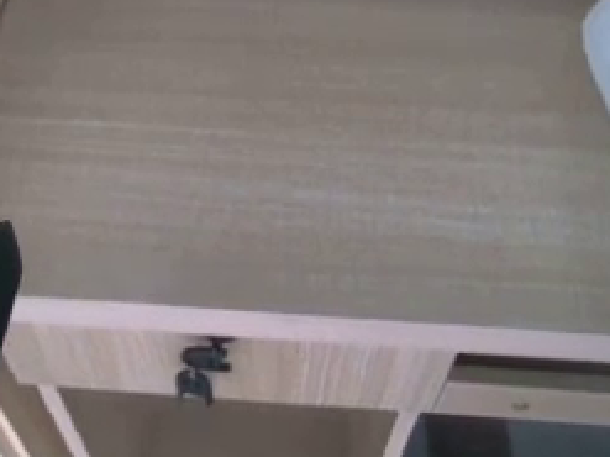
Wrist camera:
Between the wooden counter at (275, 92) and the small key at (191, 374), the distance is 178 mm.
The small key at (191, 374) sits 467 mm from the camera.
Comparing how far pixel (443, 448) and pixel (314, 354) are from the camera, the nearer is pixel (314, 354).
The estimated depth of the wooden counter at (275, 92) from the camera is 509 mm.
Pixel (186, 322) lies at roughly 419 mm from the camera.
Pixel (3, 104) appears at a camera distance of 487 mm.
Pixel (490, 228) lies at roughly 457 mm from the camera.
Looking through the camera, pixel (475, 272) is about 438 mm away.
